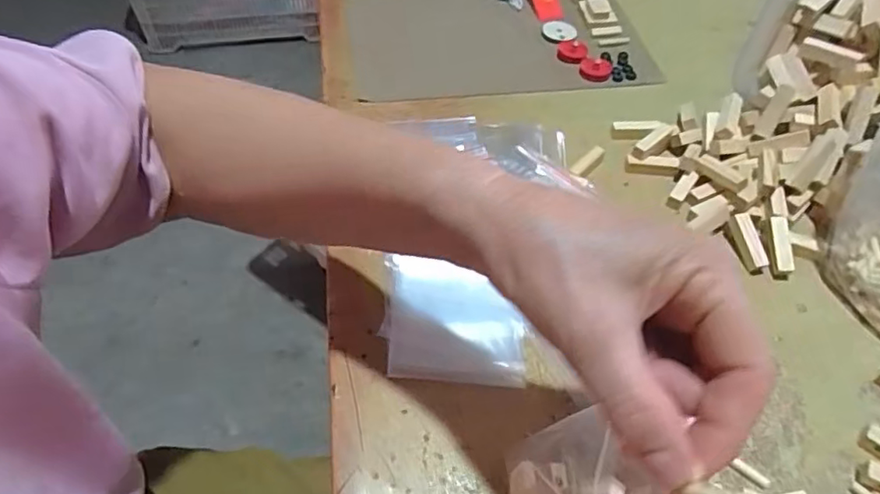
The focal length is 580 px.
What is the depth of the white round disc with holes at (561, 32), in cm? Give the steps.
Opposite edges: (541, 33), (577, 30)
True size ≈ 3.6 cm
Size in pixels = sqrt((577 - 541)^2 + (33 - 30)^2) = 36 px
Distance from the camera = focal length * true size / size in pixels = 580 * 3.6 / 36 = 58.0 cm
